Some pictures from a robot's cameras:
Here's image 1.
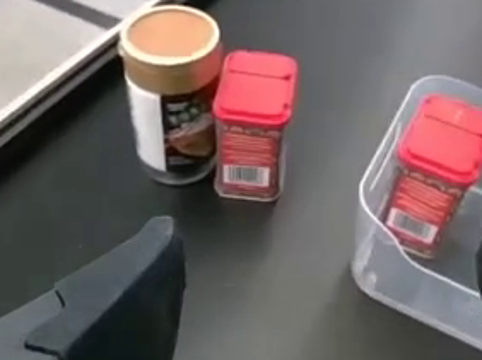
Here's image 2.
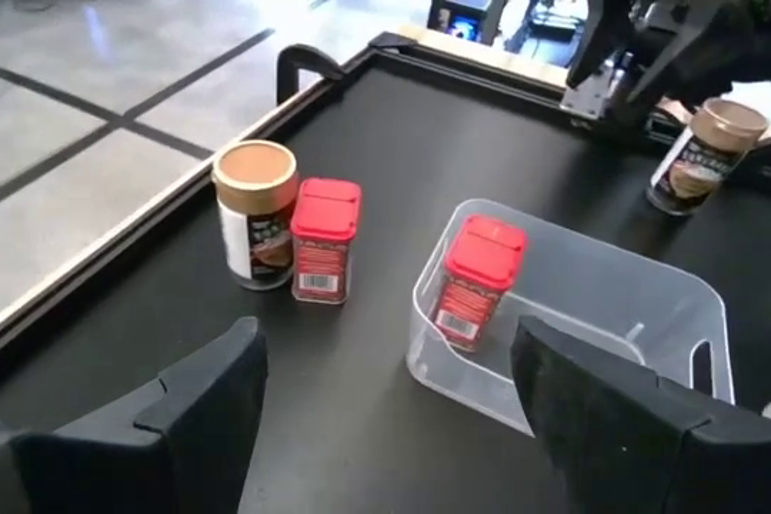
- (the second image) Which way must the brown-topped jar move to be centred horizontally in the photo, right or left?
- right
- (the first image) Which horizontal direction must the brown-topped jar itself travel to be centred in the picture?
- right
